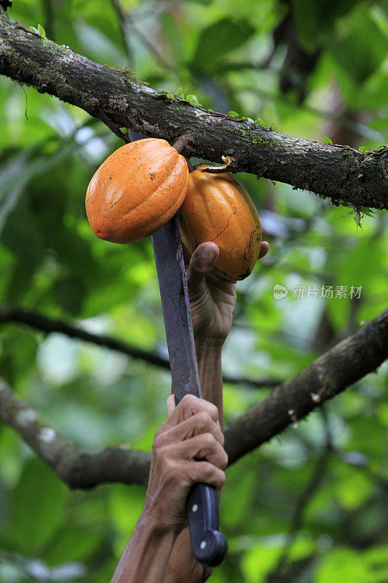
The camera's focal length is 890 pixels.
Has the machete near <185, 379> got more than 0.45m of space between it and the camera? yes
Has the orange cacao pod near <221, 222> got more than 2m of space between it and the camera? no
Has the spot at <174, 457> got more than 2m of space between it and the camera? no
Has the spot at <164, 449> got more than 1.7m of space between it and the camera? no
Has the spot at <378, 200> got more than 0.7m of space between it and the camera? yes
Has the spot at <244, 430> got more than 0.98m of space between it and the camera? yes
